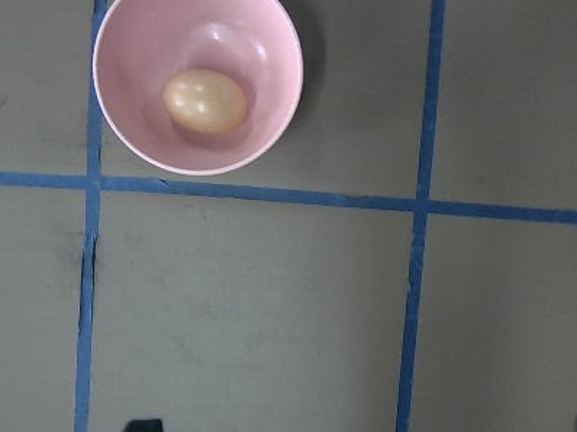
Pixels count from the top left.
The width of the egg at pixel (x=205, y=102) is 5.7 centimeters.
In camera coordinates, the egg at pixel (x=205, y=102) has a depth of 44.8 centimeters.
